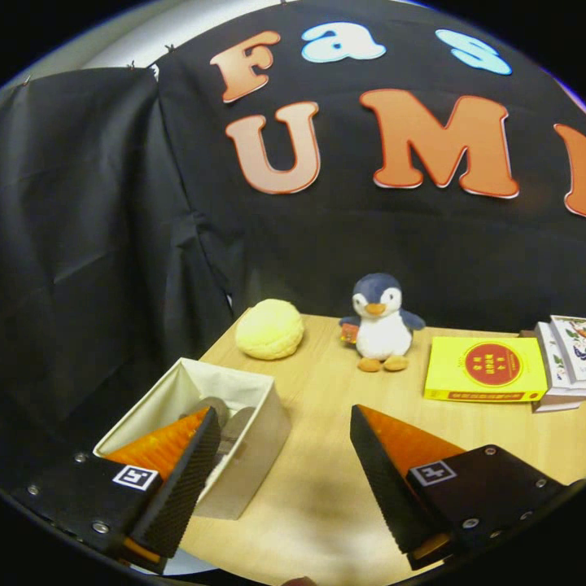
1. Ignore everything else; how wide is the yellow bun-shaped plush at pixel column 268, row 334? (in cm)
14.8 cm.
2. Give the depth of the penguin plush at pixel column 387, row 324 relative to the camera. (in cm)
51.4 cm.
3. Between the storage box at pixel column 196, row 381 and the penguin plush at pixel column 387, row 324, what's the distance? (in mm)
392 mm.
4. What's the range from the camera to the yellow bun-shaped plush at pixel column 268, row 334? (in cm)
58.8 cm.
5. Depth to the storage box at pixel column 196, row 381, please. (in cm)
44.8 cm.
